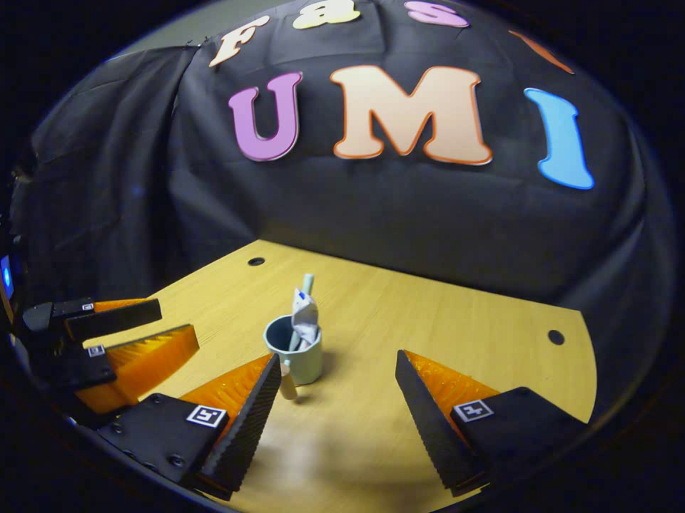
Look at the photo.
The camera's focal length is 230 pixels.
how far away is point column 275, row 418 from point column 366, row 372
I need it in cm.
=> Approximately 17.0 centimeters.
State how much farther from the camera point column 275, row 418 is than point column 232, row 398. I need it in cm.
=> Approximately 16.4 centimeters.
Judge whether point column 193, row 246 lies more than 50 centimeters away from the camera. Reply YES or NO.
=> YES.
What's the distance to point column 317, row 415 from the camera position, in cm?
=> Approximately 25.4 centimeters.
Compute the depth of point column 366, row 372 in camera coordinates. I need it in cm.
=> Approximately 33.1 centimeters.
